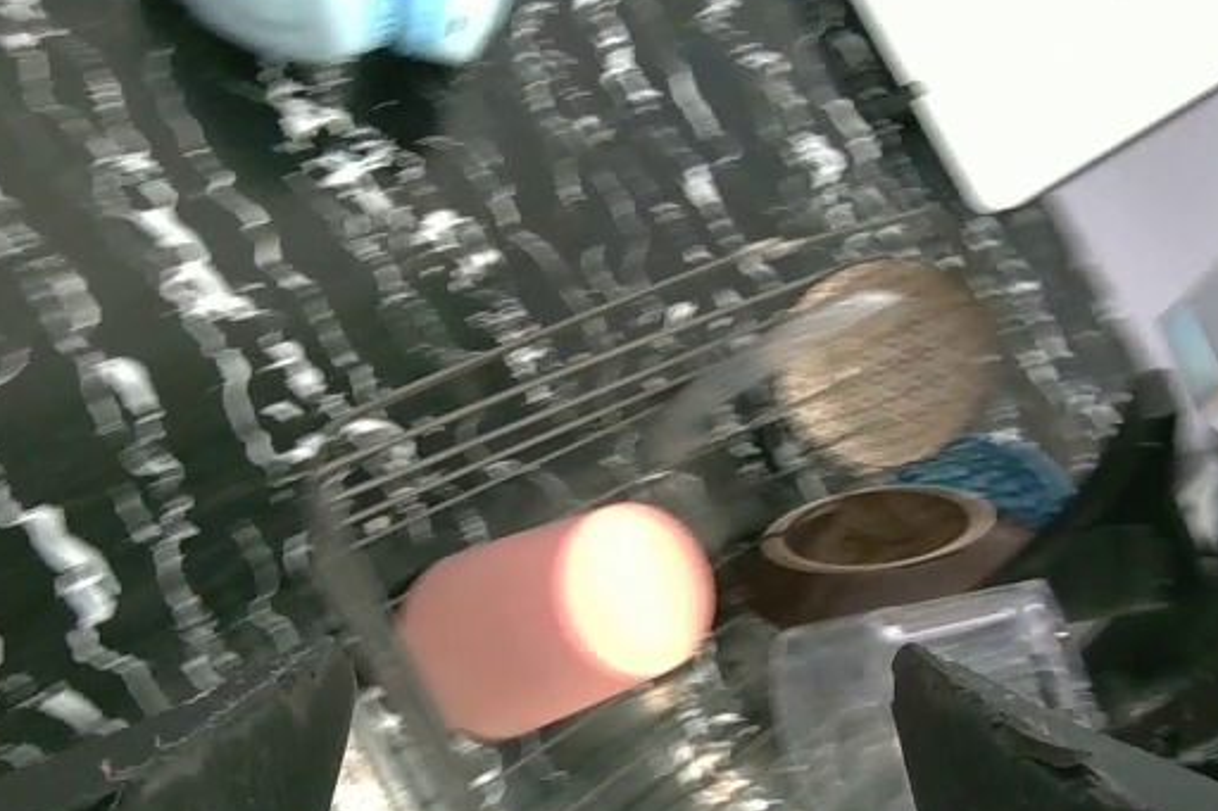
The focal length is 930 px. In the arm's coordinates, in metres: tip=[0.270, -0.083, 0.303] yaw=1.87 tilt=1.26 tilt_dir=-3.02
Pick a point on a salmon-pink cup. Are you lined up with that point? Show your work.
Salmon-pink cup: pixel (543, 621)
Where the gripper would land if lowered vertically: (294, 796)
Offset right in the picture ≈ 0.050 m
Offset up in the picture ≈ 0.050 m
Picture right, in the arm's axes = (cos(yaw), sin(yaw)) = (cos(1.87), sin(1.87)) = (-0.295, 0.956)
Picture up, in the arm's axes = (-sin(yaw), cos(yaw)) = (-0.956, -0.295)
Move = offset right × picture right + offset up × picture up = 0.050 × (-0.295, 0.956) + 0.050 × (-0.956, -0.295) = (-0.063, 0.033) m
New position = tip + move = (0.270, -0.083) + (-0.063, 0.033) = (0.207, -0.050) m
Length of the move = √((-0.063)² + 0.033²) = 0.071 m
Lined up (within 0.02 m)? 0.071 ≥ 0.02, so no
